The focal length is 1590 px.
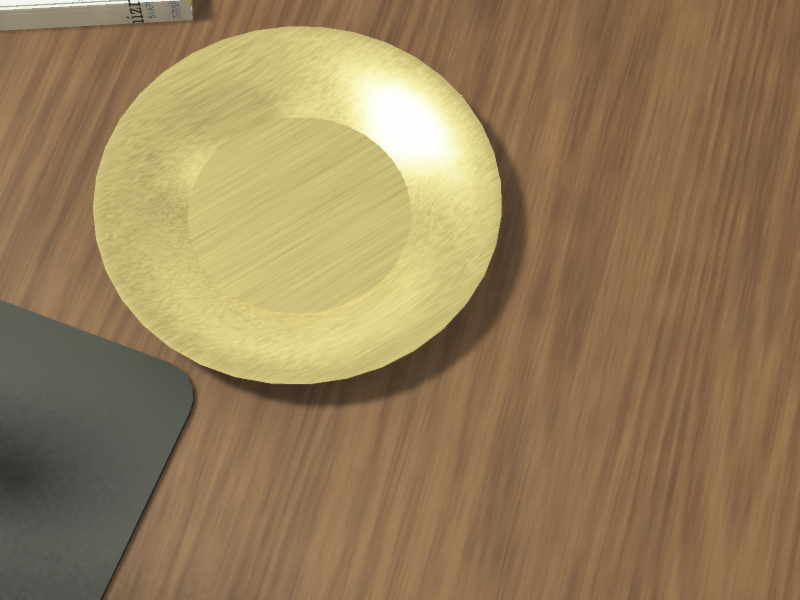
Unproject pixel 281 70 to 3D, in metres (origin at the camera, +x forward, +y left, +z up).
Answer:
(0.585, 0.044, 0.085)

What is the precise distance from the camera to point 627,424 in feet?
1.775

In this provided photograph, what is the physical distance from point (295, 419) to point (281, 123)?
0.115 metres

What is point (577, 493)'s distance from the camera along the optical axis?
0.530m

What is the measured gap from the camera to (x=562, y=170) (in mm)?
583

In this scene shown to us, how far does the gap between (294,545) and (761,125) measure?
235mm

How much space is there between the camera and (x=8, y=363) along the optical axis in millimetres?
544

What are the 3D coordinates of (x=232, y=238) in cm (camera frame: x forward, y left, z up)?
(56.4, 5.9, 2.2)

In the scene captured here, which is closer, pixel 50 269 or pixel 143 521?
pixel 143 521

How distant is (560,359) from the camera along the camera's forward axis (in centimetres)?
55.1

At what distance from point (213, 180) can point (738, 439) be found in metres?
0.206

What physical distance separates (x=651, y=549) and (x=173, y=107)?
23.0 cm

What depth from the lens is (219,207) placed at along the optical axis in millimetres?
569

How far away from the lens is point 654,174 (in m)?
0.583

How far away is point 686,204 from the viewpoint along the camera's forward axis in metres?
0.578

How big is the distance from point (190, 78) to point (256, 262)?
75mm

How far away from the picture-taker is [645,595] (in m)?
0.516

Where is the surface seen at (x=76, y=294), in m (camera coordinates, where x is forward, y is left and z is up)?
(0.558, 0.114, 0.002)

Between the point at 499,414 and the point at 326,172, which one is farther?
the point at 326,172

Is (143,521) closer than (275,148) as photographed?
Yes

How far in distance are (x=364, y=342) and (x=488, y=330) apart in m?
0.046
